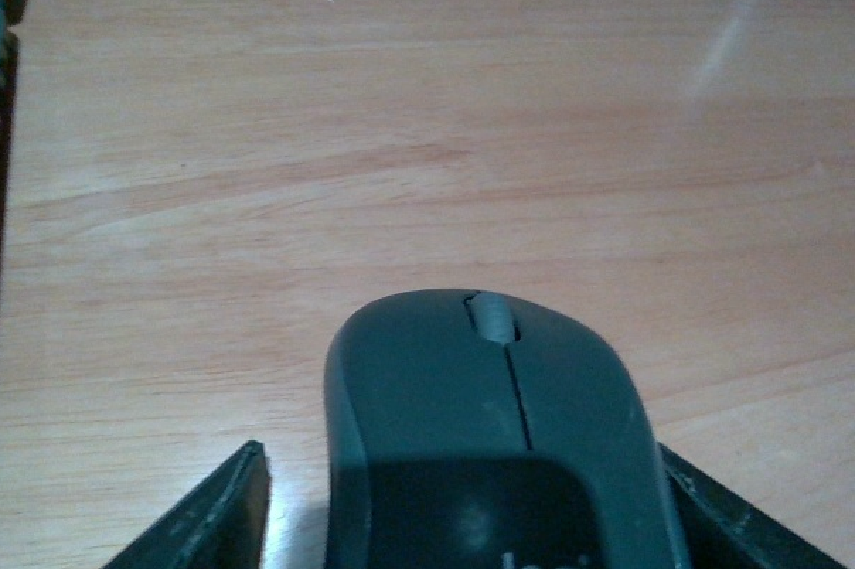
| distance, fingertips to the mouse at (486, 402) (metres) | 0.02 |
